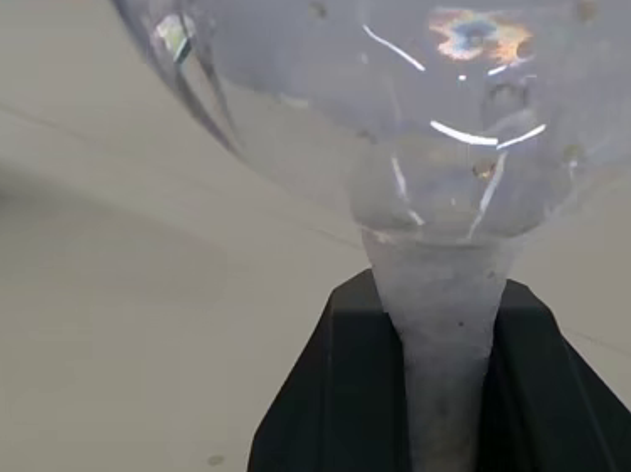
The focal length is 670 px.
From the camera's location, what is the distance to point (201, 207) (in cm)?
28.0

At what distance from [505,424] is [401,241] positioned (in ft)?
0.074

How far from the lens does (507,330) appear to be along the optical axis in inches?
2.84

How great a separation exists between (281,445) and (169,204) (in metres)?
0.231

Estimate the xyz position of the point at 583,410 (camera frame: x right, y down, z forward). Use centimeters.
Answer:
(2.6, 1.7, 6.4)

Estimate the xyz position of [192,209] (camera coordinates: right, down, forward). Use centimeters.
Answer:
(-5.1, -1.1, 27.9)

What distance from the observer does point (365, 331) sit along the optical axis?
7.0 cm

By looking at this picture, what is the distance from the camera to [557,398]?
6.4 centimetres

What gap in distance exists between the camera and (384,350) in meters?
0.068

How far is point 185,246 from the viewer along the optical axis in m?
0.254

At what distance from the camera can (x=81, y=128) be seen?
355 millimetres

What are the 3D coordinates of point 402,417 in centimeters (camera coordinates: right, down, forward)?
(0.8, 1.7, 6.2)

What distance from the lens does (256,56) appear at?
0.127m

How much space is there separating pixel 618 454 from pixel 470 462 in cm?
1.9

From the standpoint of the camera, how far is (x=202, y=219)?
0.272m
